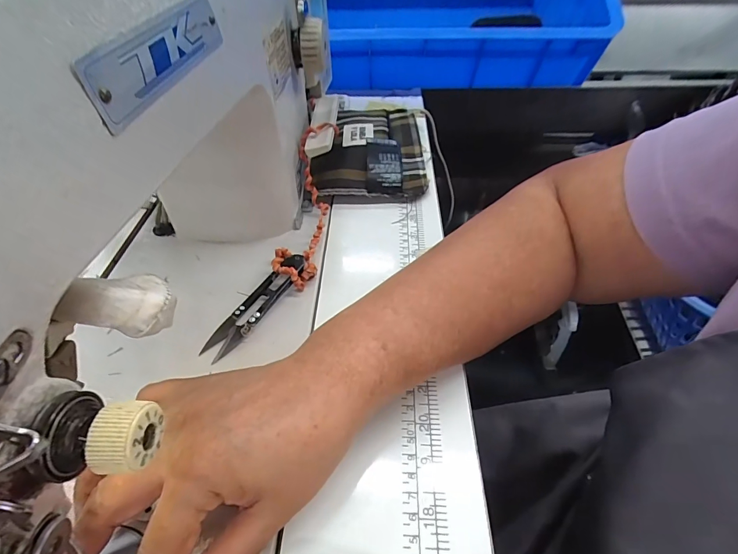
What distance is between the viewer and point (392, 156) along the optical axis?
40.5 cm

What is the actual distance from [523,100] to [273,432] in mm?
669

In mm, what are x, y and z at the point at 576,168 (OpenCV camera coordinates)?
(151, -79, 283)

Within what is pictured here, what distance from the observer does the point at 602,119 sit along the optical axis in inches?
25.65

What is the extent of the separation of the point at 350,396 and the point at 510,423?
0.932 ft

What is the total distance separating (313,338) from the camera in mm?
222

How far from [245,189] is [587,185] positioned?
0.843 feet

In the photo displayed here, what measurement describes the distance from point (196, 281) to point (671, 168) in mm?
336

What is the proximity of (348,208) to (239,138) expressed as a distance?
0.13 meters

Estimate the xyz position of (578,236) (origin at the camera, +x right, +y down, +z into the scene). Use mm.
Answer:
(142, -27, 265)

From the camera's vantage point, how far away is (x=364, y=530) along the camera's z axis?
19.9 centimetres

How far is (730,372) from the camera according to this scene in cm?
18.5

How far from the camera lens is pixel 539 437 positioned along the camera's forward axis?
1.296 feet

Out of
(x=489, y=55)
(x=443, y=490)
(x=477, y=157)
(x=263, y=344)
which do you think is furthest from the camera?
(x=477, y=157)

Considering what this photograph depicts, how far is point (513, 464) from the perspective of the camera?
38.2cm

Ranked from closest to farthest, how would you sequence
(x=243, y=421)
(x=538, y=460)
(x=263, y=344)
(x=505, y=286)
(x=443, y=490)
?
1. (x=243, y=421)
2. (x=443, y=490)
3. (x=505, y=286)
4. (x=263, y=344)
5. (x=538, y=460)

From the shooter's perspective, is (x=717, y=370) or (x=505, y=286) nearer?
(x=717, y=370)

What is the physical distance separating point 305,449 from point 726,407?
197 mm

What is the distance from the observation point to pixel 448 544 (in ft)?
0.64

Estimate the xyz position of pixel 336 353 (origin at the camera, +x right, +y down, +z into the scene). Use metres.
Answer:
(-0.017, 0.040, 0.205)

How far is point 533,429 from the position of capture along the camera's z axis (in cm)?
40.2

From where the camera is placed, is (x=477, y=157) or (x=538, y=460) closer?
(x=538, y=460)

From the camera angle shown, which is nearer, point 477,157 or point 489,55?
point 489,55
